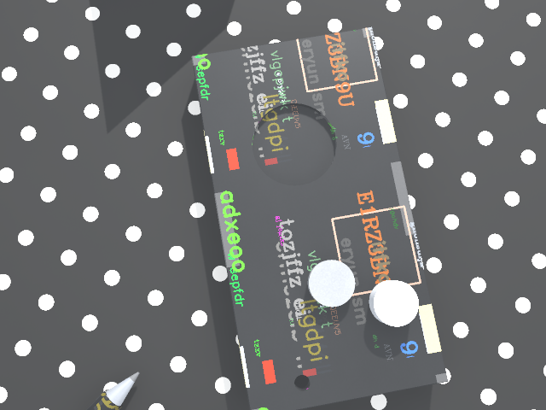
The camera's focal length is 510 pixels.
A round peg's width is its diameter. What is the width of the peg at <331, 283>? 2 cm
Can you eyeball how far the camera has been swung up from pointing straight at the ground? 8°
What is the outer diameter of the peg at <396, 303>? 2 cm
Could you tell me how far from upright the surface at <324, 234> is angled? 90°
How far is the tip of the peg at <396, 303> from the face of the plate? 1 cm
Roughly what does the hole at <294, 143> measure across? 4 cm
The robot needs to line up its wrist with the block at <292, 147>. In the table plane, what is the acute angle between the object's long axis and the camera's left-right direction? 80°
